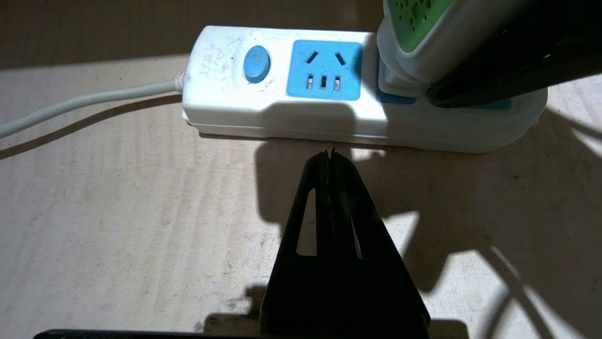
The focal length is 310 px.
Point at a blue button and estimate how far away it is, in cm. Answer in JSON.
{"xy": [257, 64], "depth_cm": 14.0}
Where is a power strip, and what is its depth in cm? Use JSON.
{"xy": [282, 113], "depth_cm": 14.1}
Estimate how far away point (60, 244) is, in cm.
15.2
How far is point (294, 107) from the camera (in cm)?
13.9
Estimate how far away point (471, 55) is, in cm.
9.3
